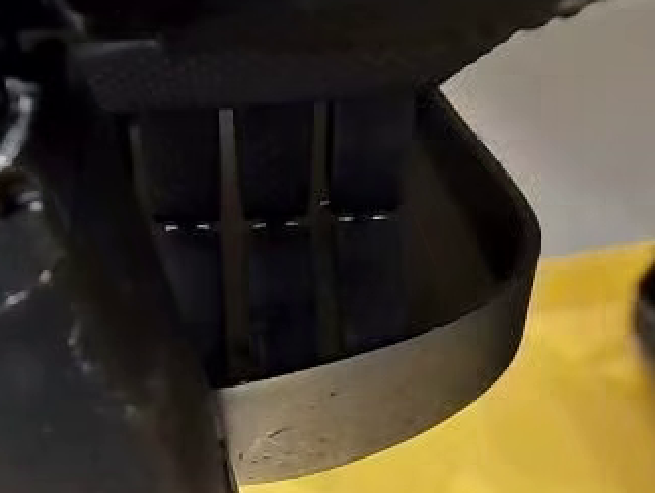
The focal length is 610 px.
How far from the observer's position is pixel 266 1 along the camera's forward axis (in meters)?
0.057

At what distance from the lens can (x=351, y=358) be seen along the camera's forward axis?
7.8 cm

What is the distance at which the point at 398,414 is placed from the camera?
0.284ft

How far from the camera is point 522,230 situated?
0.372ft

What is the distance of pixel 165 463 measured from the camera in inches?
2.33

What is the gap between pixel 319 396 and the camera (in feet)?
0.254

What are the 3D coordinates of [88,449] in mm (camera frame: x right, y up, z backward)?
(-23, -19, -54)

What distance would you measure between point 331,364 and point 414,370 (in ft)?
0.047

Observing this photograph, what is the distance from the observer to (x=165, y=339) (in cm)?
6.1

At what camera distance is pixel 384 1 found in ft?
0.197

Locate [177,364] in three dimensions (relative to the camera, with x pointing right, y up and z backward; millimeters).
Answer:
(-16, -12, -61)

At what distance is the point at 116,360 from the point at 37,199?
1.6 cm

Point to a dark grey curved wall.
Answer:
[420,364]
